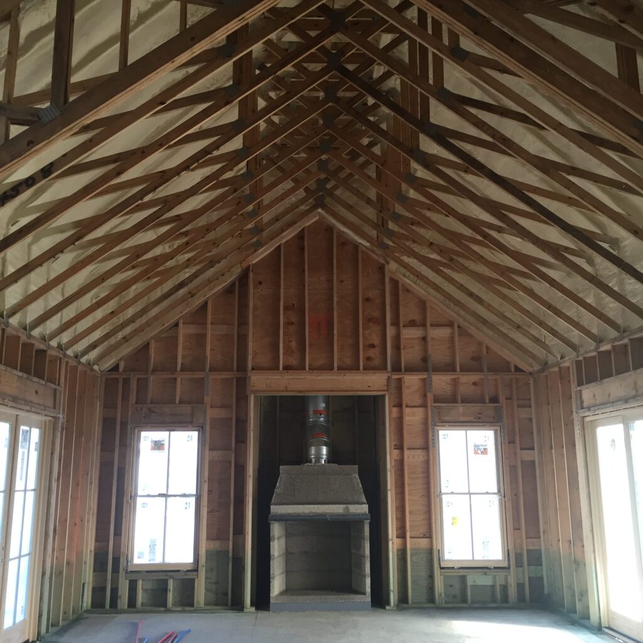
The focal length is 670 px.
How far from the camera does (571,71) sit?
14.1 ft

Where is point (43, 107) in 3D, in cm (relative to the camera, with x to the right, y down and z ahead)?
(-186, -143, 448)

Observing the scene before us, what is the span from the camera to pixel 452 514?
380 inches

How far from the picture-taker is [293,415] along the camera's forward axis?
459 inches

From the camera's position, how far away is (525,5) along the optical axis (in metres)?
4.21

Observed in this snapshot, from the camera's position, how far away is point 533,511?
31.8 feet

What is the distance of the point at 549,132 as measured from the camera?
6.00 m

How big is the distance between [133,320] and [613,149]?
6.28 meters

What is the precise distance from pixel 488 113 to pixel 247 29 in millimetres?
2393

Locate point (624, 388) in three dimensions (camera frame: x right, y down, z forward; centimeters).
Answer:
(330, 73, 732)

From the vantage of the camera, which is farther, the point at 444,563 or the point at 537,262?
the point at 444,563

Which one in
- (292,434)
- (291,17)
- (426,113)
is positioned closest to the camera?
(291,17)

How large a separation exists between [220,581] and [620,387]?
19.2 feet

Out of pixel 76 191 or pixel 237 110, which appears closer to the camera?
pixel 76 191

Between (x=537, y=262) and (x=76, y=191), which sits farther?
(x=537, y=262)

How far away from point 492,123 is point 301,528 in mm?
6772

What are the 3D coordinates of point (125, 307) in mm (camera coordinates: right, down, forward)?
(-2422, -175, 8320)

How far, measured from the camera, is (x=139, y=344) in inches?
388

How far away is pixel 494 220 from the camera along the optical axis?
8.27 m

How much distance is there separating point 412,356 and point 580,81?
19.1 feet

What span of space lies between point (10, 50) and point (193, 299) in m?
5.99

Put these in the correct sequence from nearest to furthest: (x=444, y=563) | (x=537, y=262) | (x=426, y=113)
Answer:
(x=426, y=113), (x=537, y=262), (x=444, y=563)

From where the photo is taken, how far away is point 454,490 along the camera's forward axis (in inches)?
384
